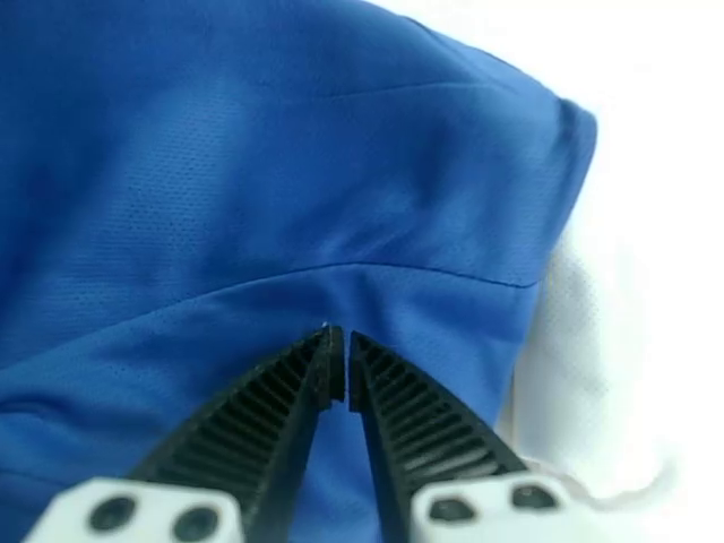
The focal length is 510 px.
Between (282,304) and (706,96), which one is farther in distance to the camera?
(706,96)

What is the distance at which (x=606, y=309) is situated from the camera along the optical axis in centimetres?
13.4

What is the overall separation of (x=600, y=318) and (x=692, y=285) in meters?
0.034

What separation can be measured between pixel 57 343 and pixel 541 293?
0.406ft

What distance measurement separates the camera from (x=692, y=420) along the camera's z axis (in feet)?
0.437

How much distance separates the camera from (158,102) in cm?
12.7

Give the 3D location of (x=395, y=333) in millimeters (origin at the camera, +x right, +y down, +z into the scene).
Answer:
(6, 16, 134)

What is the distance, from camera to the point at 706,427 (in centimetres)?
13.6

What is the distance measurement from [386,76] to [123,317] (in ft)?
0.292

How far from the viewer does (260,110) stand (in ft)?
0.432

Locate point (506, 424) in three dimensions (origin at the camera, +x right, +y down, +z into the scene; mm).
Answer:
(38, 43, 145)

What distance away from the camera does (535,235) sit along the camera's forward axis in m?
0.131

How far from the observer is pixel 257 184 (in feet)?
0.429

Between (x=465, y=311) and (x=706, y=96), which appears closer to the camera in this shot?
(x=465, y=311)

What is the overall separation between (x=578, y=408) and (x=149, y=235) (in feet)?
0.376

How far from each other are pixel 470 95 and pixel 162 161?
3.05 inches

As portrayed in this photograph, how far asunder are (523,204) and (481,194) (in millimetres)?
11

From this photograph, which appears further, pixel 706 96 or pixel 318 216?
pixel 706 96

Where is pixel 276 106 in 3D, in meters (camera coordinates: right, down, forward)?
(-0.025, -0.043, 0.132)

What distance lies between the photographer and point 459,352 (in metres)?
0.136

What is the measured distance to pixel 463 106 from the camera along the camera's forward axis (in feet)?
0.422
